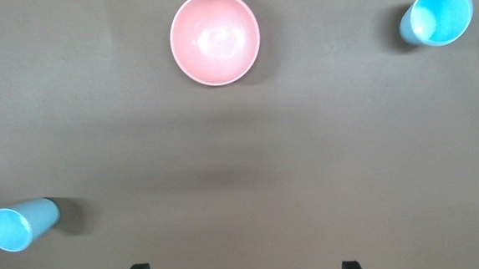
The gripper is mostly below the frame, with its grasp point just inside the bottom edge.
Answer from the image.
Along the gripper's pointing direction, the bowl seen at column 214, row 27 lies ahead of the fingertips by 375 mm.
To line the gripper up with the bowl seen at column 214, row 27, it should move 73 mm to the left and 209 mm up.
